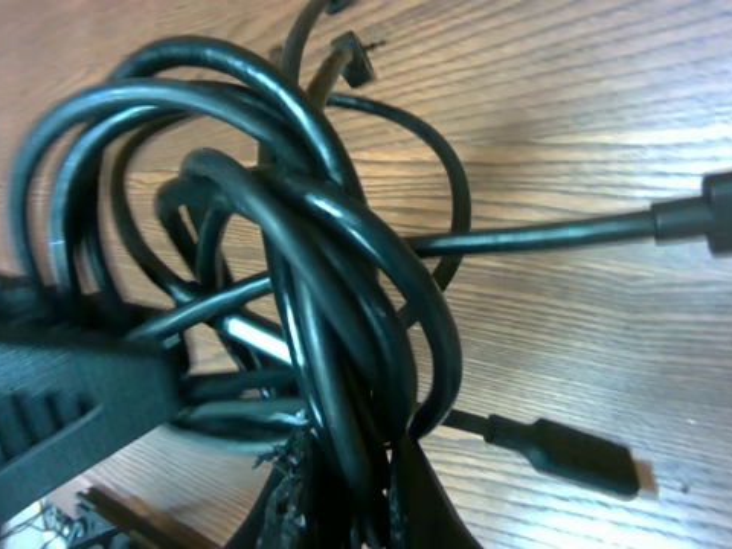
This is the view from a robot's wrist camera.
The depth of point (561, 99) is 269 millimeters.
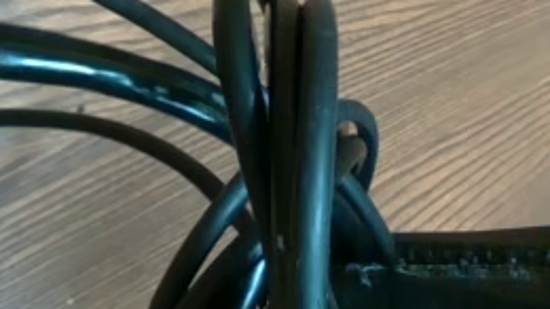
The depth of point (500, 282) is 116 millimeters.
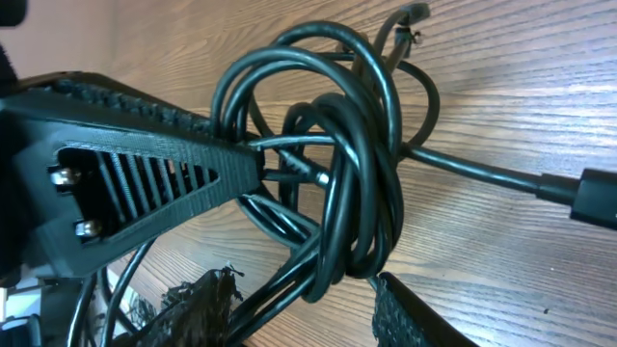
The depth of point (464, 320) is 282 millimeters.
